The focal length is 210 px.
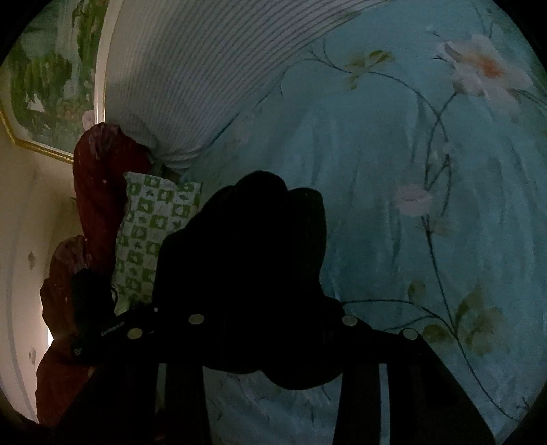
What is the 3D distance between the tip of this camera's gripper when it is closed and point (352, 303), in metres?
0.08

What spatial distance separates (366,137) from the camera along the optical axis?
6.88 inches

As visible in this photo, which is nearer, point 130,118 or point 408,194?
point 408,194

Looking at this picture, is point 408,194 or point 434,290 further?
point 408,194

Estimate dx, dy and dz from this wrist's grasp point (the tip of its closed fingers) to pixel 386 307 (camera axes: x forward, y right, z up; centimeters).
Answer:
(0.8, 8.8, -2.7)

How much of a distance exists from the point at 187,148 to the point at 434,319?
0.58m

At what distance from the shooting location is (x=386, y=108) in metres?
0.16

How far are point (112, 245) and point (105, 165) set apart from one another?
21.2 cm

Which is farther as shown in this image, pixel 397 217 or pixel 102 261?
pixel 102 261

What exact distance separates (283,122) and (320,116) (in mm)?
63

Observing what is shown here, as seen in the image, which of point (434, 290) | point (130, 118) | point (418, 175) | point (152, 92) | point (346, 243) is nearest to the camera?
point (434, 290)

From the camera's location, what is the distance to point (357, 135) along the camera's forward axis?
0.18 metres

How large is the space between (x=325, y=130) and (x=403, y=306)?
19.1cm

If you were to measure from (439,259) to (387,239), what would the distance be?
0.05 m

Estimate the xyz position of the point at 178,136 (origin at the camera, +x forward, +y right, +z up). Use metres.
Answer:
(0.450, -0.230, 0.221)

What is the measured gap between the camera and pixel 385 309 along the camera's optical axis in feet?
0.45

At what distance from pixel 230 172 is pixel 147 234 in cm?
28.0

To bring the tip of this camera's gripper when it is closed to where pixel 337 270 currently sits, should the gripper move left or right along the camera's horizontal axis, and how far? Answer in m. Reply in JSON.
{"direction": "right", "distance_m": 0.059}

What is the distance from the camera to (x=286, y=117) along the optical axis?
0.850ft

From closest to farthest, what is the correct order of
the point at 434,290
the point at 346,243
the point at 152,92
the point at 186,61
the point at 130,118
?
1. the point at 434,290
2. the point at 346,243
3. the point at 186,61
4. the point at 152,92
5. the point at 130,118

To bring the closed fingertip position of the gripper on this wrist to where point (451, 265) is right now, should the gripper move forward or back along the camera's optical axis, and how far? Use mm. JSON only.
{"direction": "back", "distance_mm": 24}

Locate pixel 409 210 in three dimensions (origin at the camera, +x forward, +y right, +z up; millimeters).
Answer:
(140, 107, 12)

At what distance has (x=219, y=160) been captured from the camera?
41.6cm

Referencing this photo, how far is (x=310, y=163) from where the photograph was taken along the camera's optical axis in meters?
0.23

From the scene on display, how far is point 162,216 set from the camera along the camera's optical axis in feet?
1.57

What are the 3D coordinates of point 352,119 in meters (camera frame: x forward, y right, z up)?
(0.185, 0.082, 0.110)

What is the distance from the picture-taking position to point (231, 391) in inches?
8.80
